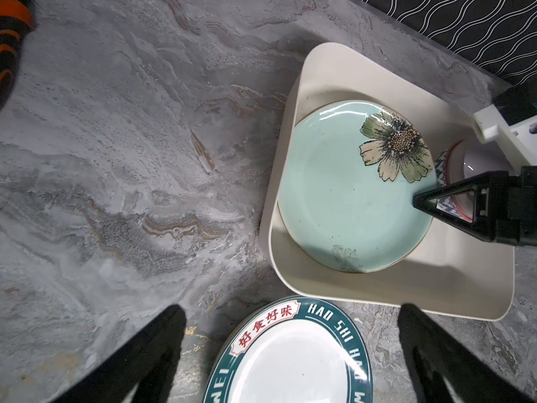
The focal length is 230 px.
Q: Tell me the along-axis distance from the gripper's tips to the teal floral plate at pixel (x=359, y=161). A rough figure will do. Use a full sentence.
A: Ignoring sideways offset, the teal floral plate at pixel (x=359, y=161) is ahead of the fingertips along the approach axis by 21 cm.
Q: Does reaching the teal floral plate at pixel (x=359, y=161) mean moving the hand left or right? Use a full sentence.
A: Aligning the TCP with the teal floral plate at pixel (x=359, y=161) requires a shift to the right.
